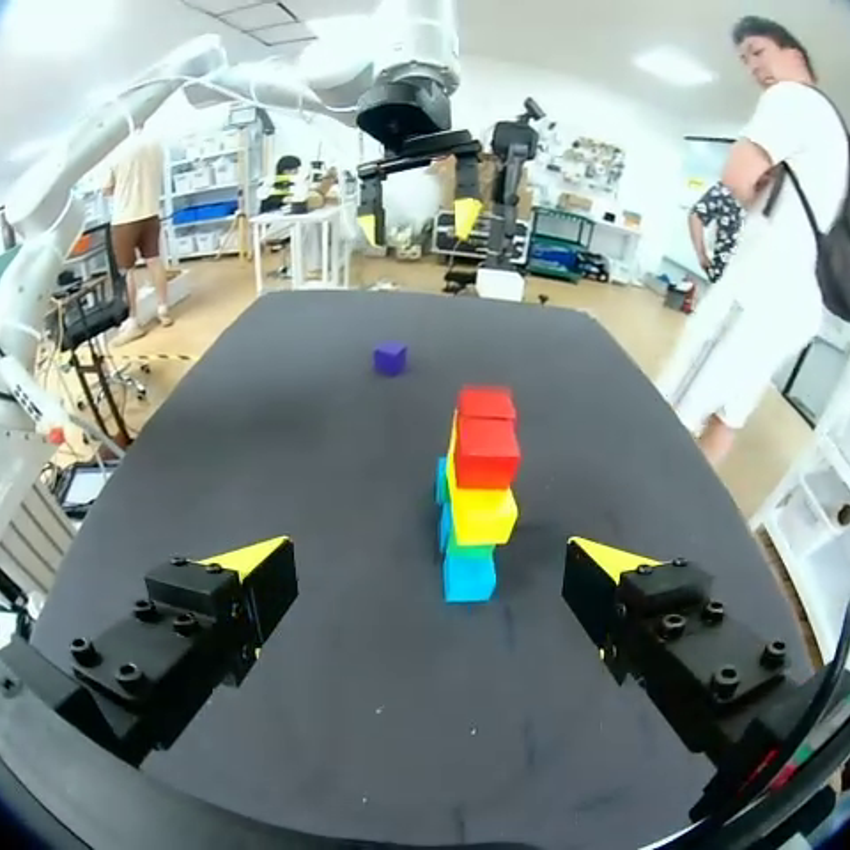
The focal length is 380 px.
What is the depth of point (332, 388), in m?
0.425
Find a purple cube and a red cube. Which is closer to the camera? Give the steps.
Purple cube: pixel (390, 355), depth ~ 44.8 cm
Red cube: pixel (489, 455), depth ~ 19.3 cm
Depths: 19.3 < 44.8
Closer: red cube
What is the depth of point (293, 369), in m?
0.453
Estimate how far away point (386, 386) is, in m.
0.440
